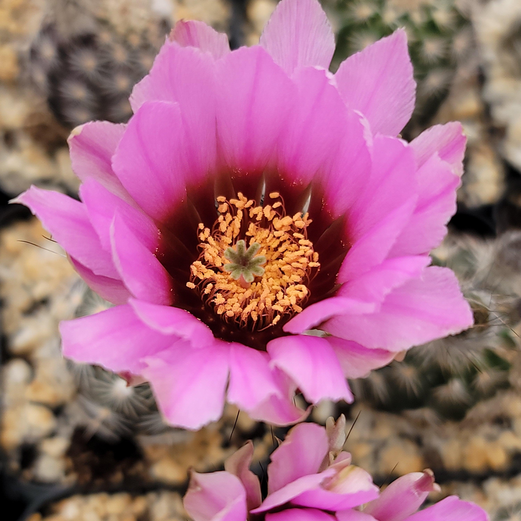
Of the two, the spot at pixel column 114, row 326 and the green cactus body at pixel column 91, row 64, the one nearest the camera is the spot at pixel column 114, row 326.
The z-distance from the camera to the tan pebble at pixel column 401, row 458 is 17.3 cm.
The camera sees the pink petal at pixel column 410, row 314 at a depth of 11.1 cm.
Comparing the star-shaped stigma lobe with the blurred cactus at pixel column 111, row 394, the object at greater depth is the blurred cactus.
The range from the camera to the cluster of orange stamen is 13.9 cm.
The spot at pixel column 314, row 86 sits 11.9 cm from the camera.
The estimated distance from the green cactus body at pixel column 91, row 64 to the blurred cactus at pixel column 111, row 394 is 6.4 cm.
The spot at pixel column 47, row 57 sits 16.6 cm from the camera.
